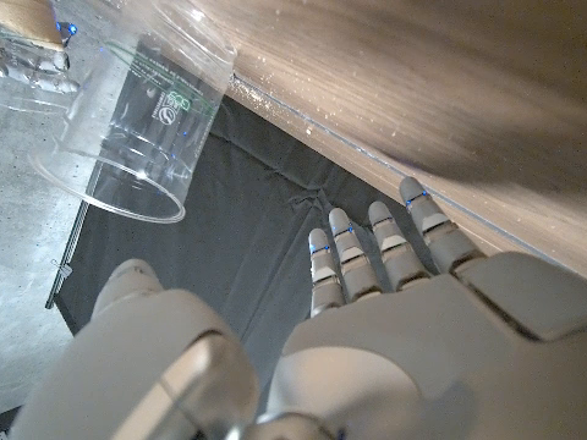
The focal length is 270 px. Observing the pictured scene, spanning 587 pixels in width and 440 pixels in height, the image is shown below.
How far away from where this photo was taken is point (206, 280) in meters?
0.71

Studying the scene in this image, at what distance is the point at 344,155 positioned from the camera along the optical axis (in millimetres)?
366

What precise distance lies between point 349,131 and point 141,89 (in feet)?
0.46

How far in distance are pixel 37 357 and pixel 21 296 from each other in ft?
1.20

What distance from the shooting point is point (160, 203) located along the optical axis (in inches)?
8.00

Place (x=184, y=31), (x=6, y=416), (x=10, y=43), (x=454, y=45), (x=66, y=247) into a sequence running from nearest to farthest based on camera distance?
(x=454, y=45) < (x=184, y=31) < (x=10, y=43) < (x=66, y=247) < (x=6, y=416)

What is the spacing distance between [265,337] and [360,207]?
1.089ft

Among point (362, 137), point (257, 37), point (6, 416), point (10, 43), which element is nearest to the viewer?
point (257, 37)

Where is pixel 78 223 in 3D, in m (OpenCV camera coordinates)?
(-0.751, 0.012, 1.054)

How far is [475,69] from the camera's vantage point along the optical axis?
2.53 inches

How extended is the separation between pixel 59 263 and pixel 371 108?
4.649 ft

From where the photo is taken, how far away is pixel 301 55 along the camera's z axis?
0.13m

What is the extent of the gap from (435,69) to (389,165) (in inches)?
6.68

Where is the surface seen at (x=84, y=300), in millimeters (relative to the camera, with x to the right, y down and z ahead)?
(-692, 249, 991)

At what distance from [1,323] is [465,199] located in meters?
1.57

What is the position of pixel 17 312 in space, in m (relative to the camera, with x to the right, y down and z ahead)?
(-1.044, 0.327, 1.156)

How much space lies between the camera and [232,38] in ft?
0.60

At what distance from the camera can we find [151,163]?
190 millimetres

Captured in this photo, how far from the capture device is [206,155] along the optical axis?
75.1 centimetres

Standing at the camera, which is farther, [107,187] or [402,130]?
[107,187]

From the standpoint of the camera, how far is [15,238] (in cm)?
102.4

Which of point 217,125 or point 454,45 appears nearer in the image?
point 454,45

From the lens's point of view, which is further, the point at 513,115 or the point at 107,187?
the point at 107,187
